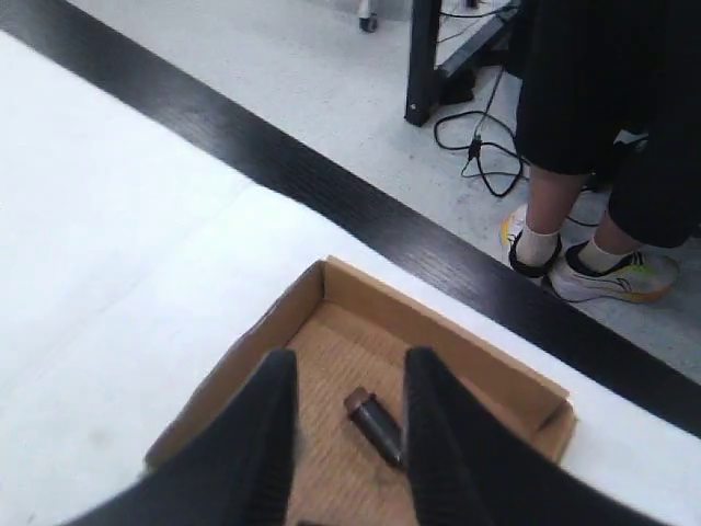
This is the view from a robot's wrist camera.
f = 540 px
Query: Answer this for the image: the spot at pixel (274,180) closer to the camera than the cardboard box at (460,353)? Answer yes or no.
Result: No.
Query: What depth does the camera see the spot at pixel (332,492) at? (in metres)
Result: Around 0.30 metres.
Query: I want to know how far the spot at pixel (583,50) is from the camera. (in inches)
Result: Around 29 inches.
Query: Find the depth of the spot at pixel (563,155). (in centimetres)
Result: Around 89 centimetres.
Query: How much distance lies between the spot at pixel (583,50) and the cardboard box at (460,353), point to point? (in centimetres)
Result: Around 58 centimetres.
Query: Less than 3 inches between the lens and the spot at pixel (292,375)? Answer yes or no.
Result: No.
